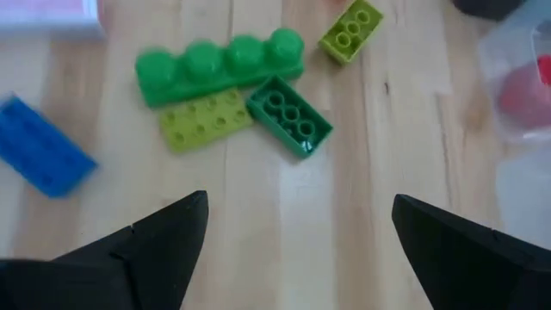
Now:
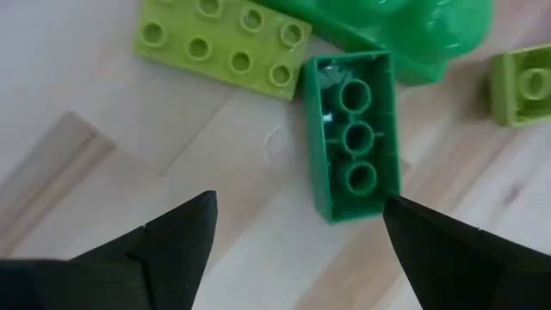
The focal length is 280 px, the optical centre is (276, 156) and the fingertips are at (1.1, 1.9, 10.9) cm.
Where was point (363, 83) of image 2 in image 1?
[275, 92]
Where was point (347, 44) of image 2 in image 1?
[256, 82]
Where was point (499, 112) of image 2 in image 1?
[341, 61]
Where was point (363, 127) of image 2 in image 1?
[291, 108]
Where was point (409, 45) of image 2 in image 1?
[280, 64]
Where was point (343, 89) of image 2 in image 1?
[269, 100]
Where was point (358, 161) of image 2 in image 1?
[298, 122]
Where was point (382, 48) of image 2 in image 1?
[271, 73]
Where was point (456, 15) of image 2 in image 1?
[284, 44]
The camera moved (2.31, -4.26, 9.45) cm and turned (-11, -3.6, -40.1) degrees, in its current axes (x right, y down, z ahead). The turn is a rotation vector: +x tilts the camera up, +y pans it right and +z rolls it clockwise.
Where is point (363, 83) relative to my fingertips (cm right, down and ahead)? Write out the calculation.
In image 1: (275, 92)
Lens distortion: small
With the camera's turn undone = (275, 92) rotated by (11, 3.6, 40.1) degrees = (355, 58)
Shift in y = 58 - 83 = -25 px
Pixels from centre = 58 - 156 = -98 px
Depth = (focal length * move down - pixels from centre * move ahead) / shift = (280 * (-4.26) - (-98) * 9.45) / (-25) = (-1192.8 - (-926.1)) / (-25) = -266.7 / (-25) = 10.7 cm
Right of the camera = (x - centre x) * depth / focal length = (363 - 276) * 10.7 / 280 = 3.3 cm
Down from the camera = (y - centre y) * depth / focal length = (83 - 156) * 10.7 / 280 = -2.8 cm
Offset = (right, down, depth) - fingertips = (3.3, -2.8, 10.7) - (1.1, 1.9, 10.9) = (2.2, -4.7, -0.2) cm
Between the fingers? no
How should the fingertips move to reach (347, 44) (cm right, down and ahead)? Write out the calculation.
In image 1: (256, 82)
Lens distortion: small
With the camera's turn undone = (256, 82) rotated by (11, 3.6, 40.1) degrees = (347, 36)
Shift in y = 36 - 44 = -8 px, too small to triangulate
Estimated depth: about 11.7 cm
Right of the camera = (x - centre x) * depth / focal length = (347 - 276) * 11.7 / 280 = 3.0 cm
Down from the camera = (y - centre y) * depth / focal length = (44 - 156) * 11.7 / 280 = -4.7 cm
Offset = (right, down, depth) - fingertips = (3.0, -4.7, 11.7) - (1.1, 1.9, 10.9) = (1.9, -6.6, 0.8) cm
Between the fingers? no
